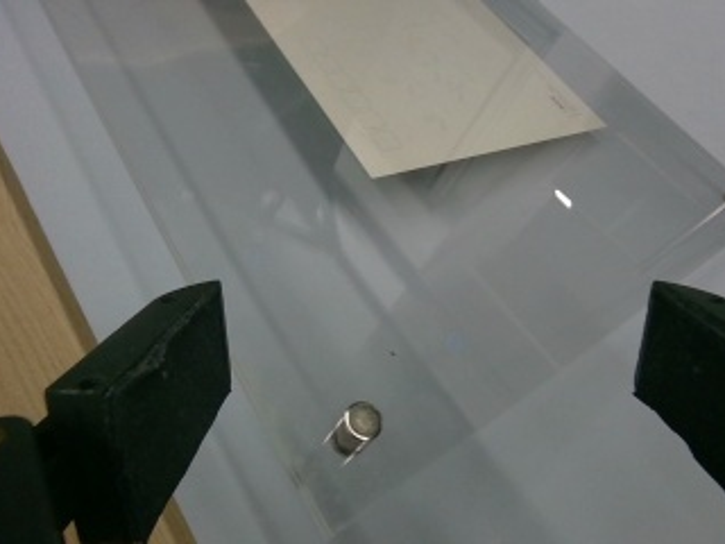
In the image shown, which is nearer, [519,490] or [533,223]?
[519,490]

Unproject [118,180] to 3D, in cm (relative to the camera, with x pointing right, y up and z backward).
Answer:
(-7.9, 3.0, -16.5)

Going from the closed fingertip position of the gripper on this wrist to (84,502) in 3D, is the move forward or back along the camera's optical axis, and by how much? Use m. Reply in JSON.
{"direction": "back", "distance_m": 0.049}

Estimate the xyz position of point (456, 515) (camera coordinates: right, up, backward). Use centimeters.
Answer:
(2.5, -6.4, -12.8)

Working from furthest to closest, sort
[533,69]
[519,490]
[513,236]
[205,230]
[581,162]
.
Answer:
[533,69], [581,162], [513,236], [205,230], [519,490]

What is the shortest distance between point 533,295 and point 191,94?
0.147 metres

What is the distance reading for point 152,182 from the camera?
166 mm

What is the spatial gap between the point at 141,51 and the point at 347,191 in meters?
0.101

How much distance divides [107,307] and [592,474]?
0.483 ft

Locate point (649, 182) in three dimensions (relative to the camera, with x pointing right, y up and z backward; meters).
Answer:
(0.130, 0.040, -0.214)

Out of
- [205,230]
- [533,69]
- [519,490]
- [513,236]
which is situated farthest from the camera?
[533,69]

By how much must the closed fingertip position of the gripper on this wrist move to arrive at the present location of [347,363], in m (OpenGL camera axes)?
(-0.020, -0.020, -0.033)

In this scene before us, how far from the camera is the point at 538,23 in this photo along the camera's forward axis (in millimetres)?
270

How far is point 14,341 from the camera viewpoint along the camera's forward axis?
148mm

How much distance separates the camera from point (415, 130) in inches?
7.93

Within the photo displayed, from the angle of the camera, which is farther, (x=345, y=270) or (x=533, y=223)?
(x=533, y=223)

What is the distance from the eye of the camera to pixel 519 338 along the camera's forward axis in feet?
0.521

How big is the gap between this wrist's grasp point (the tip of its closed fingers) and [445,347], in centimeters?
4.5

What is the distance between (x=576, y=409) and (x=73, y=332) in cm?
15.5

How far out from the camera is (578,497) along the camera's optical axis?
135 mm

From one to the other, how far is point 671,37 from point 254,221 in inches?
11.62

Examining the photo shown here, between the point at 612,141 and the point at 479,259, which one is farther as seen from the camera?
the point at 612,141

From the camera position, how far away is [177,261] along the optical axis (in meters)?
0.153

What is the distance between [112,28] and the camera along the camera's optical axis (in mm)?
200

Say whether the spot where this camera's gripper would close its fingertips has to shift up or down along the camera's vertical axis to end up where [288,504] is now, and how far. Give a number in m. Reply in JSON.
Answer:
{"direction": "down", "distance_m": 0.051}

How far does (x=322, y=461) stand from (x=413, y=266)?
2.70 inches

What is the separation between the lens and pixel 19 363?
0.145 m
